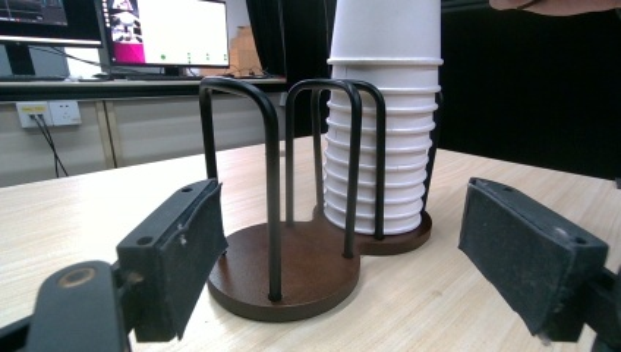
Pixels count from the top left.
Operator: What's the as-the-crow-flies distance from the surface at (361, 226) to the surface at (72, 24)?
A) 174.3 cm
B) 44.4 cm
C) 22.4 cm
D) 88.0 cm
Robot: A
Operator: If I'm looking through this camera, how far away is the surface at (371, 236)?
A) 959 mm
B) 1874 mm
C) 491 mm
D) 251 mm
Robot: D
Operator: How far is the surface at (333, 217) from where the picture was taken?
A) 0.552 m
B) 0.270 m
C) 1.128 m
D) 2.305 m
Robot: B
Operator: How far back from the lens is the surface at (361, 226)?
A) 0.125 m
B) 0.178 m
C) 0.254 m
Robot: C
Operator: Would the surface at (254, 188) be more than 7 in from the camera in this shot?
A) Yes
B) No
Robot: A
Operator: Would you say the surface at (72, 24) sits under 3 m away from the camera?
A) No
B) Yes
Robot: B
